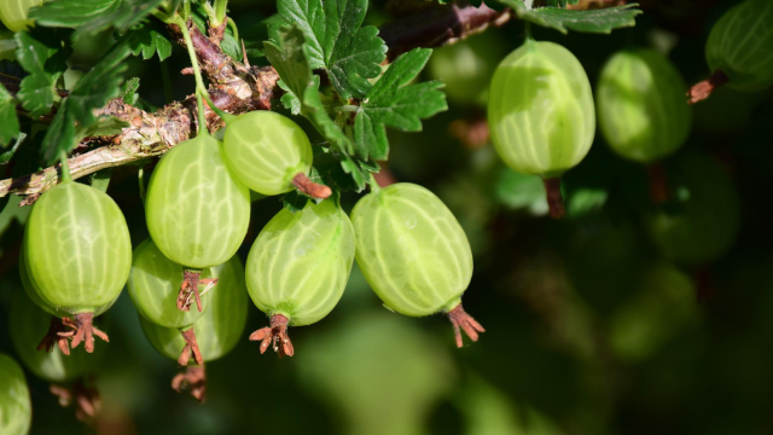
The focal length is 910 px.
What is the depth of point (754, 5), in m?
0.17
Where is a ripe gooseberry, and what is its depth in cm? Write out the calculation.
Position in the image: (75, 255)
Opposite edges: (65, 166), (89, 352)
Apparent size = sqrt((89 - 65)^2 + (352 - 166)^2) = 188 px
Real size: about 2.9 cm
Distance from the camera = focal length * real size / apparent size = 910 * 2.9 / 188 = 14.0 cm
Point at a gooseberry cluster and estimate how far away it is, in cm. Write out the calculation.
Position in the image: (207, 260)
Opposite edges: (22, 274), (460, 231)
Apparent size = sqrt((460 - 22)^2 + (274 - 231)^2) = 440 px
Real size: about 7.2 cm
Distance from the camera = focal length * real size / apparent size = 910 * 7.2 / 440 = 14.9 cm
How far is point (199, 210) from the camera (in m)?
0.14
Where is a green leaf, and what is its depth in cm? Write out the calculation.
Position in the image: (86, 102)
Opposite edges: (44, 160), (127, 38)
Apparent size = sqrt((127 - 44)^2 + (160 - 38)^2) = 148 px
Real size: about 2.3 cm
Distance from the camera = focal length * real size / apparent size = 910 * 2.3 / 148 = 14.1 cm
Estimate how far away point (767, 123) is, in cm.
19.4
